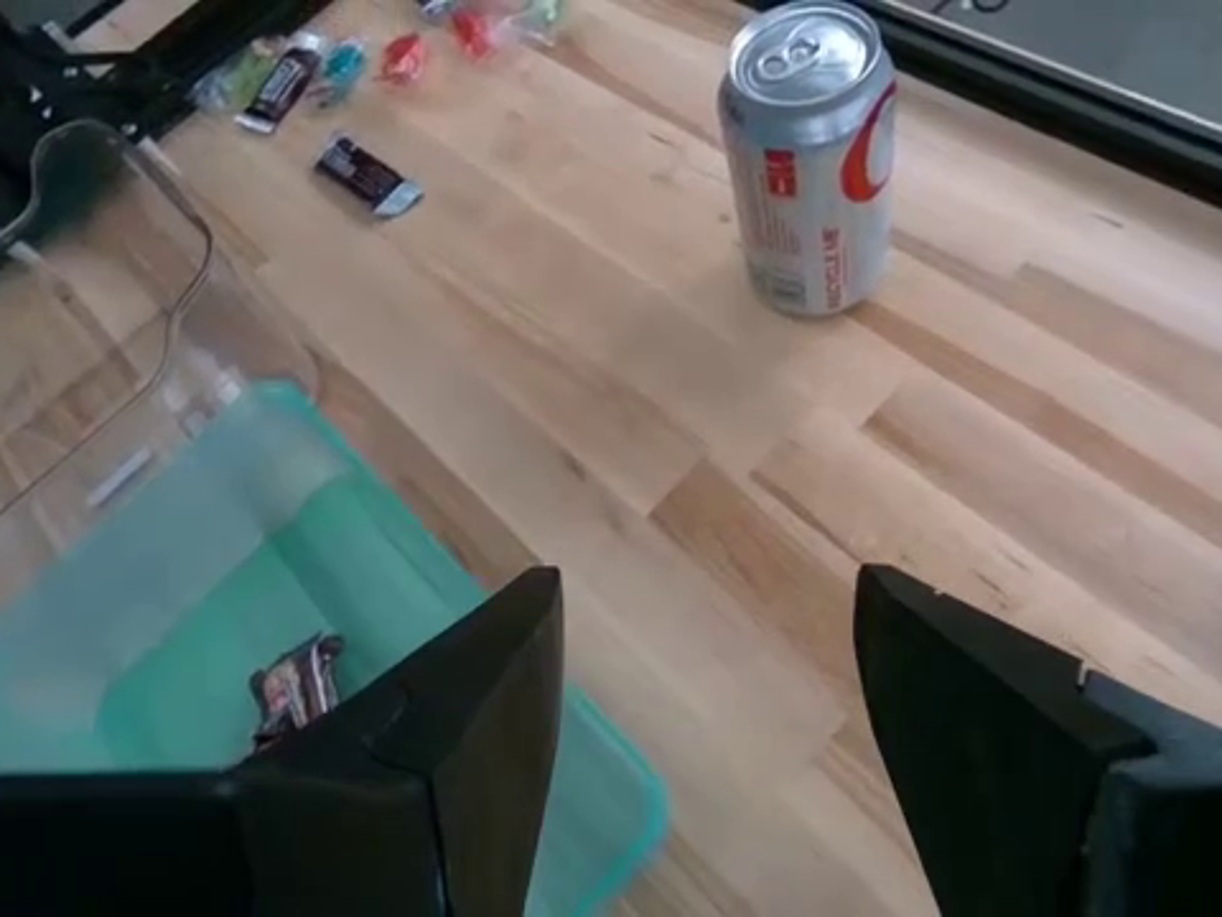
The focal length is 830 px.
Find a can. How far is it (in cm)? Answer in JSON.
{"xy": [810, 85], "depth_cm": 28.7}
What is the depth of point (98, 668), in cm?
37.7
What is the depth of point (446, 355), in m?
0.432
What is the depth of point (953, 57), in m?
0.427
